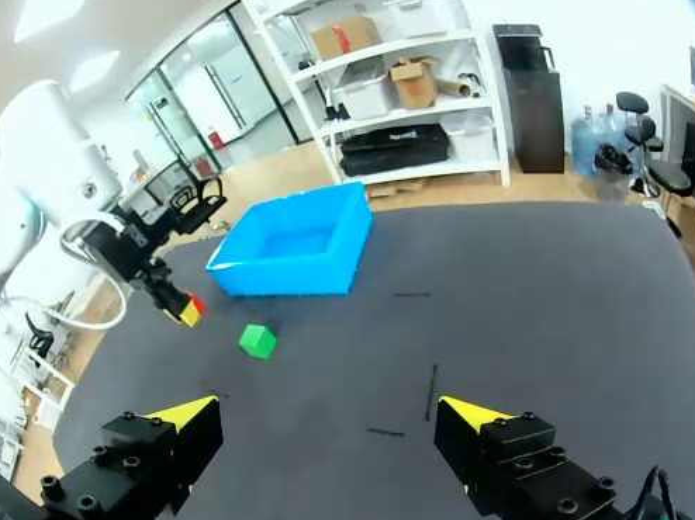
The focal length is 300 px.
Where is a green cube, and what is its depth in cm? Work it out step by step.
Location: (259, 343)
Edges: (242, 333), (274, 349)
Apparent span = sqrt((274 - 242)^2 + (349 - 333)^2) = 36 px
Physical span ≈ 4.5 cm
Distance from the camera = focal length * physical span / apparent span = 300 * 4.5 / 36 = 37.5 cm
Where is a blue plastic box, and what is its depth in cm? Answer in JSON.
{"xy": [296, 245], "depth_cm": 50.6}
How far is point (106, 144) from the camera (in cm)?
293.3
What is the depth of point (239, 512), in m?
0.24
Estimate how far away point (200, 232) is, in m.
2.47
